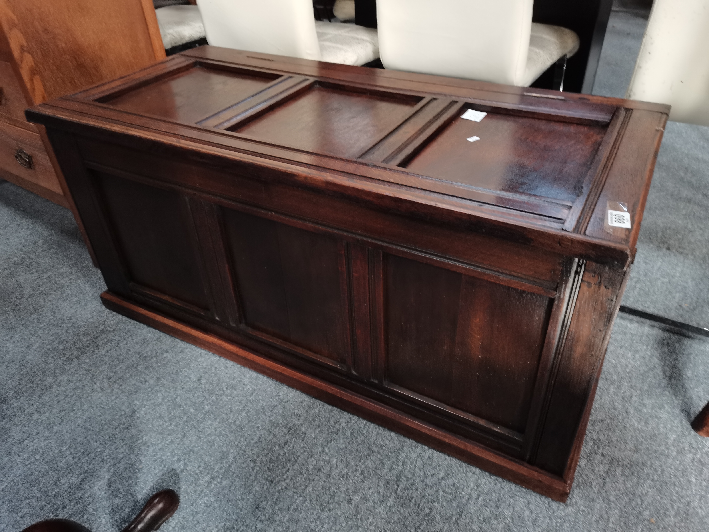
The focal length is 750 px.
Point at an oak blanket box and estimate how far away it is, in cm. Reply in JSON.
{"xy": [374, 240], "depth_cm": 114.8}
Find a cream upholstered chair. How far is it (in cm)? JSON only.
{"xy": [179, 25], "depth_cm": 208.4}
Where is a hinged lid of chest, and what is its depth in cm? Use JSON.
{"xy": [402, 132], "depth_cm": 122.8}
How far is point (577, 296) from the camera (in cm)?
103.7
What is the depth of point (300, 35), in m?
1.715
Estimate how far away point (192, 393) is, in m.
1.461
